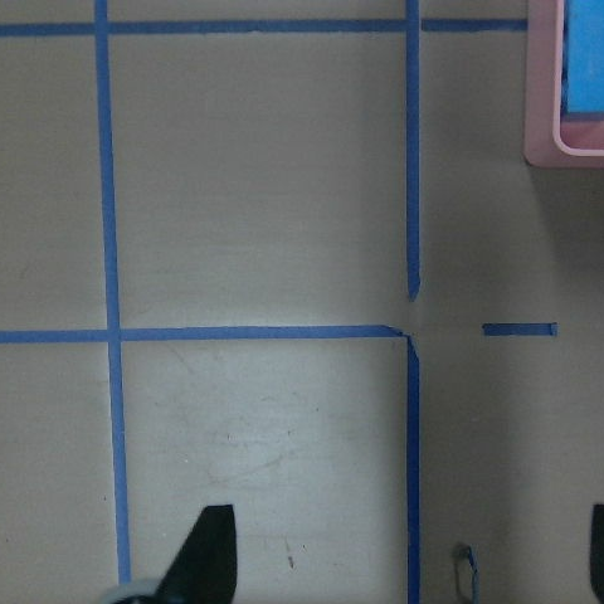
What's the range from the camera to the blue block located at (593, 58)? around 42.1 cm
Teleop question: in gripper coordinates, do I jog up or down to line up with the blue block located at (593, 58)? up
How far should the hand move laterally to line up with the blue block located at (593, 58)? right: 14.5 cm
